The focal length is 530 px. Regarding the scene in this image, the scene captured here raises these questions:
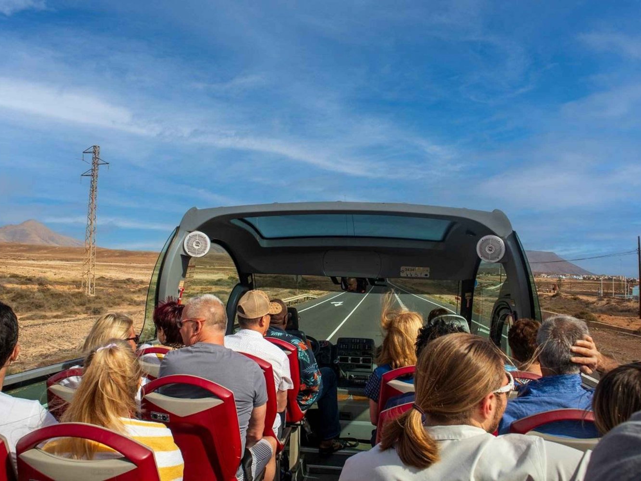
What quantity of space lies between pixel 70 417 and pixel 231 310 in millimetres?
4855

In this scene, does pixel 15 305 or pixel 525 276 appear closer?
pixel 525 276

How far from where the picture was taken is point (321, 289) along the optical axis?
23.2 ft

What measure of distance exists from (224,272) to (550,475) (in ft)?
18.0

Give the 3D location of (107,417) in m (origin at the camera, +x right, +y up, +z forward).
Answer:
(-0.89, -0.73, 2.20)

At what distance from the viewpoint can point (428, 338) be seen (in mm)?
3234

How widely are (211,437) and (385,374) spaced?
1060mm

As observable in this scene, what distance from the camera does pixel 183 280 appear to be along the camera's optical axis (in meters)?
4.89

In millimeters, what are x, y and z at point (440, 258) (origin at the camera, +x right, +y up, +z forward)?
(1521, -232, 6823)

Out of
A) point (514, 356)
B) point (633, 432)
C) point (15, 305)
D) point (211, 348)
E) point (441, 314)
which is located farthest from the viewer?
point (15, 305)

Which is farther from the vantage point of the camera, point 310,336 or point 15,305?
point 15,305

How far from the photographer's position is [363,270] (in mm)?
6915

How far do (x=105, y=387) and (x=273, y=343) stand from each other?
1.94m

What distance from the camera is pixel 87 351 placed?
3288mm

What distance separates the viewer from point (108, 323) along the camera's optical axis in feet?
12.1

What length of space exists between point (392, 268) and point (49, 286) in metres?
49.3

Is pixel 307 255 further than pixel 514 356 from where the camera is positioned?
Yes

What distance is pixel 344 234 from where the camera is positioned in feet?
21.8

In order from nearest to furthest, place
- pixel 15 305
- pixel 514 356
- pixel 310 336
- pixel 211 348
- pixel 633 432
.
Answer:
1. pixel 633 432
2. pixel 211 348
3. pixel 514 356
4. pixel 310 336
5. pixel 15 305

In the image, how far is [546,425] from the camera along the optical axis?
2.18 meters

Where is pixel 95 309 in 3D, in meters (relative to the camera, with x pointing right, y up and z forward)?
(-15.72, -4.80, 36.92)

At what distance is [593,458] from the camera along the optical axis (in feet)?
3.17

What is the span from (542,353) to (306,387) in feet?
7.89
